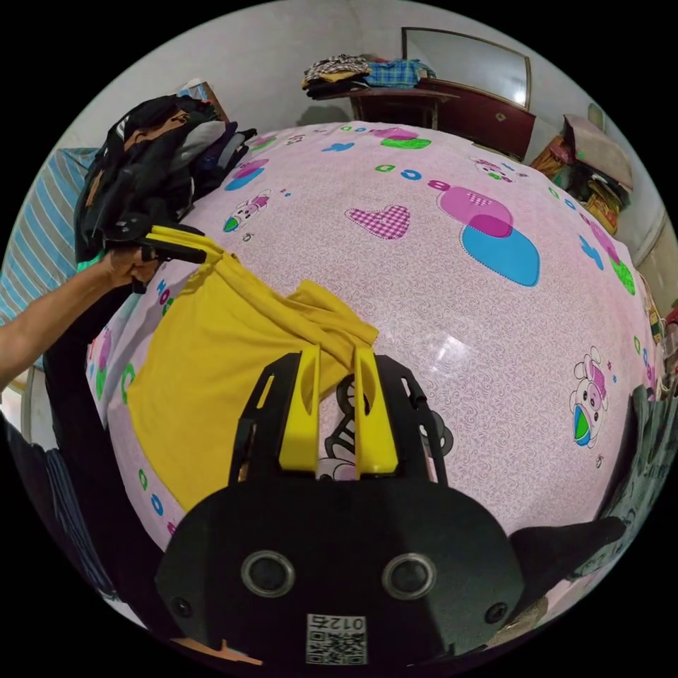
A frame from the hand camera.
Is it the case that the spot at (413, 366) is closer to the camera than the spot at (210, 256)? Reply YES or NO.

YES

how far between the spot at (448, 369) and the spot at (418, 268)
Round it.

11 centimetres

Distance, the spot at (413, 366) to the spot at (337, 247)? Round it.

17 centimetres

Please give distance of the spot at (233, 370) from the spot at (210, 256). Round it.

17 centimetres

What's the range from the camera to the spot at (233, 370)? Round it.

19 centimetres

